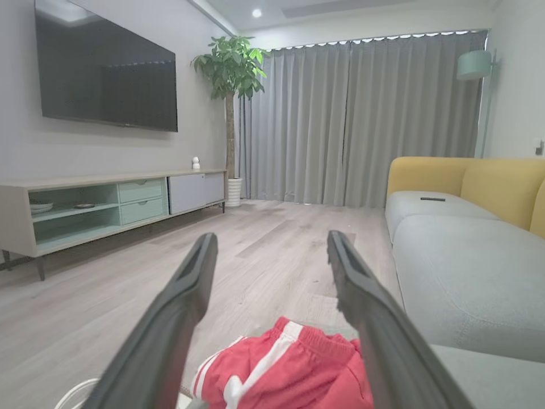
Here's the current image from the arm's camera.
**Question:** Looking at this photo, what's the depth of the point at (271,394) in metres? Roughly is fine. Return JSON.
**Answer:** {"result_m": 0.2}

**Question:** How far is the point at (332,144) from where the picture was taken in metres? Roughly is fine. Return JSON.
**Answer:** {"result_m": 3.8}

**Question:** Of the point at (381,18) and the point at (167,158), which sits deeper in the scene? Return JSON.
**Answer:** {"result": "point at (381,18)"}

**Question:** Give me the range from the camera to the point at (263,250). Report lengths in metres. Roughly is fine. Return JSON.
**Answer:** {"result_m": 2.0}

**Question:** The point at (381,18) from the point at (263,250), distance in metres? Roughly is fine. Return JSON.
**Answer:** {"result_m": 3.2}

